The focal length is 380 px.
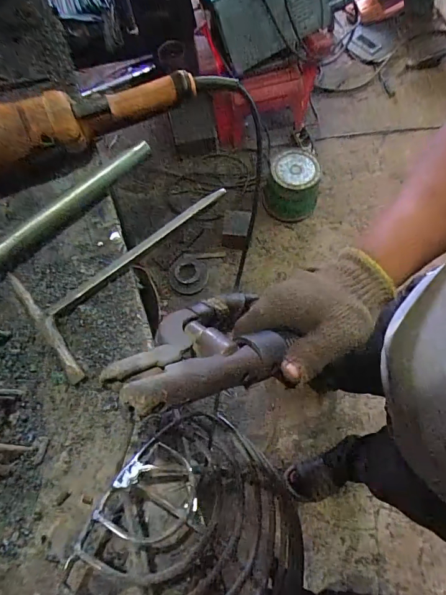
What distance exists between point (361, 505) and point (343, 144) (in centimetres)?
131.0

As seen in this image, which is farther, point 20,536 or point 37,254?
point 37,254

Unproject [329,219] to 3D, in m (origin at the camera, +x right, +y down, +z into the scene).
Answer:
(0.397, -0.290, 1.409)

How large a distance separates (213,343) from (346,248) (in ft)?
4.064

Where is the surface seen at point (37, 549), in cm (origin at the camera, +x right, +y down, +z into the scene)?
(-14.0, 19.0, 28.5)

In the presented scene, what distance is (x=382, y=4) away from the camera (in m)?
1.739

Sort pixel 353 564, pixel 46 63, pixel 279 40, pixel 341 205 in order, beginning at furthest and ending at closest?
pixel 341 205 → pixel 279 40 → pixel 353 564 → pixel 46 63

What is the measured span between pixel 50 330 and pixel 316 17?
1.545m

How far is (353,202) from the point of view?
144.0cm

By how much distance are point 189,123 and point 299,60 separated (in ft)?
1.486

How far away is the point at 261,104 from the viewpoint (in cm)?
143.0

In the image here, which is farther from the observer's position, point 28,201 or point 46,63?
point 46,63

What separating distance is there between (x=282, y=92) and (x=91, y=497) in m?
1.489

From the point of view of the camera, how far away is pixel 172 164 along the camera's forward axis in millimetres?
1431

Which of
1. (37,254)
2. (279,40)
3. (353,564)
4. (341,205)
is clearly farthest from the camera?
(341,205)

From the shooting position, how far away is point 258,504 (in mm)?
297

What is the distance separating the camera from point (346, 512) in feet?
3.521

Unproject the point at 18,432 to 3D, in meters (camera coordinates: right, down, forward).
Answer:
(-0.171, 0.113, 0.316)

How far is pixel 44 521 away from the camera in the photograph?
11.51 inches

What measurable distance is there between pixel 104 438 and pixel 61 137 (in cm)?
29.2

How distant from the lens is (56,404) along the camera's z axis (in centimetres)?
32.6

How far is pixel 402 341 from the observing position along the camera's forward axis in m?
0.338

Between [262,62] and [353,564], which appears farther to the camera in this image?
[262,62]
